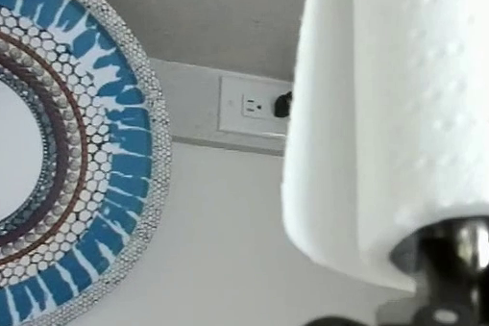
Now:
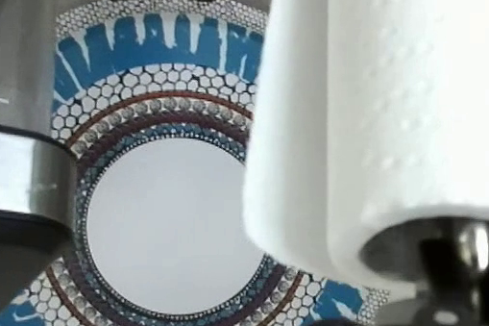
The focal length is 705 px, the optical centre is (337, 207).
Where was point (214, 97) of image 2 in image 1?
[6, 35]
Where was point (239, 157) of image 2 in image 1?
[23, 94]
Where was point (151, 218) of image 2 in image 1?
out of view
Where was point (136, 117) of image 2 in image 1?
out of view
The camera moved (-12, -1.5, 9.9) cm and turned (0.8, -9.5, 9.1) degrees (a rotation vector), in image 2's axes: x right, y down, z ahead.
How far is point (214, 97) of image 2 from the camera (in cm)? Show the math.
Same point in image 1: (6, 35)
Lens distortion: small
Corrected for the turn = (6, 35) rotated by (-0.8, 9.5, -9.1) degrees = (120, 98)
Disparity in x = 120 − 214 = -94 px
Pixels from centre = 120 − 337 = -217 px
Depth = (focal length × move right − pixels from centre × move ahead) / disparity = (705 × (-12) − (-217) × 9.9) / (-94) = (-8460 − (-2148.3)) / (-94) = -6311.7 / (-94) = 67.1 cm
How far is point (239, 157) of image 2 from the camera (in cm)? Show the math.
Same point in image 1: (23, 94)
Lens distortion: small
Corrected for the turn = (23, 94) rotated by (-0.8, 9.5, -9.1) degrees = (143, 149)
Disparity in x = 143 − 239 = -96 px
Pixels from centre = 143 − 337 = -194 px
Depth = (focal length × move right − pixels from centre × move ahead) / disparity = (705 × (-12) − (-194) × 9.9) / (-96) = (-8460 − (-1920.6)) / (-96) = -6539.4 / (-96) = 68.1 cm
